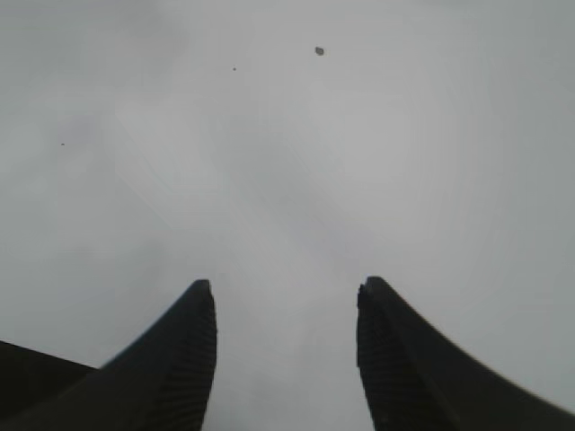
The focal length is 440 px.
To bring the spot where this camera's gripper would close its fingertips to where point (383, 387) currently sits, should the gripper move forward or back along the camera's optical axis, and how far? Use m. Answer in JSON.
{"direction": "back", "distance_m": 0.025}

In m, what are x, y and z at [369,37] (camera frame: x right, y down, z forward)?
(0.056, -0.113, 0.309)

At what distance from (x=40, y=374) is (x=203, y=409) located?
0.264 metres

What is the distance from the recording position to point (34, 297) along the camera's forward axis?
30.0cm

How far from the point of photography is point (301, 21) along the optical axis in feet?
0.994

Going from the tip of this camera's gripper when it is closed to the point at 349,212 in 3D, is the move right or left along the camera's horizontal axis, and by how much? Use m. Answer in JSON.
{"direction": "right", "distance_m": 0.045}

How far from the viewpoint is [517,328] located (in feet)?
1.108

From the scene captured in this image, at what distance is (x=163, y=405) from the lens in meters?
0.067

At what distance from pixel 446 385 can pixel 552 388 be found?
1.146 feet

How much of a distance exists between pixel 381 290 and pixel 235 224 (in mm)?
211

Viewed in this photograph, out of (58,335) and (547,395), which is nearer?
(58,335)

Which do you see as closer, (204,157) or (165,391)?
(165,391)

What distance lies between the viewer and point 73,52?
0.289m

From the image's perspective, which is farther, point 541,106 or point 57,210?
point 541,106

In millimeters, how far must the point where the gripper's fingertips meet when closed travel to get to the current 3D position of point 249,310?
204

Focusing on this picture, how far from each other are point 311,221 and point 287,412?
0.142 meters

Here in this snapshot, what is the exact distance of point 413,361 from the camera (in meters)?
0.078

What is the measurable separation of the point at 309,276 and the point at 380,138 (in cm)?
11.1

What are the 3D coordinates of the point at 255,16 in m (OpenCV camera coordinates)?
(-0.023, -0.123, 0.300)

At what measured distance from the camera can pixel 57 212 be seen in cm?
29.7

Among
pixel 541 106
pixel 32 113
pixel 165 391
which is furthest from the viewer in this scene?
pixel 541 106

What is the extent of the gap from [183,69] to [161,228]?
109 millimetres

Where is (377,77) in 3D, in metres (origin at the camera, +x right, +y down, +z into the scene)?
(0.062, -0.086, 0.311)

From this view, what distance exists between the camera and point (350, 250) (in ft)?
1.048

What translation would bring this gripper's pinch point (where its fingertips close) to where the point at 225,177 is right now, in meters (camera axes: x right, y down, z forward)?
(-0.043, -0.041, 0.185)

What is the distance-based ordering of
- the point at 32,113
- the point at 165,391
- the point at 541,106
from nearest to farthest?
the point at 165,391, the point at 32,113, the point at 541,106

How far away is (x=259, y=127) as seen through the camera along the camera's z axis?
306mm
